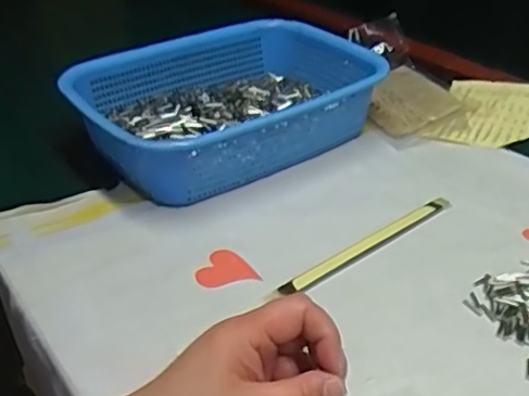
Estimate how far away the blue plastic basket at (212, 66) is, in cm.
65.3
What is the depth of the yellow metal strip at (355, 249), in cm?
51.7
